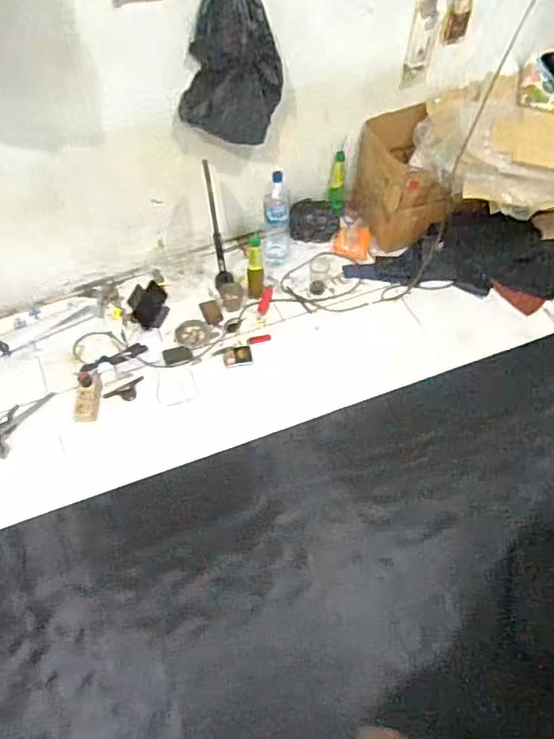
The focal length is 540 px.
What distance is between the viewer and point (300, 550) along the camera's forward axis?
4.699 ft

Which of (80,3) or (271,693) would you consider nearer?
(271,693)

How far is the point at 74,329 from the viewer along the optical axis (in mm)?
1748

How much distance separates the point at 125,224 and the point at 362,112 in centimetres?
79.4

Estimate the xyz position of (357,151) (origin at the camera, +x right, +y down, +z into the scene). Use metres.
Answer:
(0.243, -0.652, 1.960)

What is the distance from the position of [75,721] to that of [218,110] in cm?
165.5

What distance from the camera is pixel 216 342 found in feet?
5.75

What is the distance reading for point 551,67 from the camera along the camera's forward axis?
1.95 meters

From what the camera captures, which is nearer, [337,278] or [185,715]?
[185,715]

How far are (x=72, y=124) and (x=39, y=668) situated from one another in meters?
1.39

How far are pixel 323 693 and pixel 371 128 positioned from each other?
66.40 inches

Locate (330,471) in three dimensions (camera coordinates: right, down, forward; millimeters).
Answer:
(151, 311, 1537)

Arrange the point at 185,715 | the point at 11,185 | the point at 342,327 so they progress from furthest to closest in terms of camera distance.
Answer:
the point at 342,327 → the point at 11,185 → the point at 185,715

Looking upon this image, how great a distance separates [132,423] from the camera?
62.52 inches

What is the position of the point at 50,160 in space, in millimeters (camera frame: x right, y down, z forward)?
(-609, -522, 1544)

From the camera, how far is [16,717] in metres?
1.06

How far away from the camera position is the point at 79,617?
4.130 feet

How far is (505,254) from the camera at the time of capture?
6.026 feet

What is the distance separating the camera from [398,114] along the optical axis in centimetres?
192.5

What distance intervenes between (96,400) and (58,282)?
42.5cm

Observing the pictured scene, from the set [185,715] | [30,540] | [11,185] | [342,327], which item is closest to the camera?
[185,715]

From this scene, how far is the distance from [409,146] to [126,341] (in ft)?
3.63

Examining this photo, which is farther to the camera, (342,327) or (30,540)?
(342,327)
